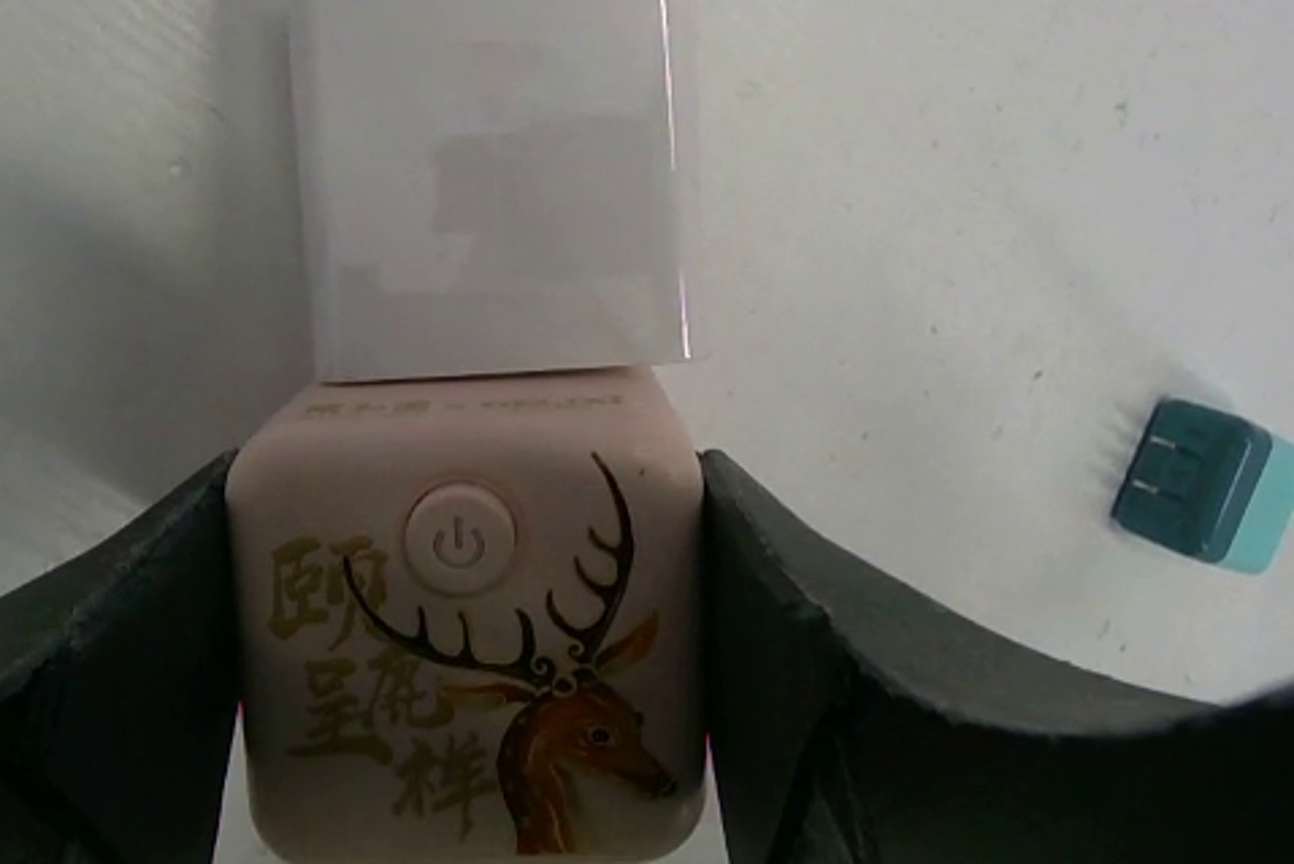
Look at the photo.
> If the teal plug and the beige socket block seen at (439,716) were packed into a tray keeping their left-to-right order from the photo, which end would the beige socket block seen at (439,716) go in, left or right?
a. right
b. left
b
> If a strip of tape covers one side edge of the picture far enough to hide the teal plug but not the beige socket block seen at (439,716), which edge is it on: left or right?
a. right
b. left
a
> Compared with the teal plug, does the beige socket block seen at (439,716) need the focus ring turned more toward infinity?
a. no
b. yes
a
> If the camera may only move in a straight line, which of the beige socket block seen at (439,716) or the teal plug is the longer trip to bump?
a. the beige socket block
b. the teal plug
b
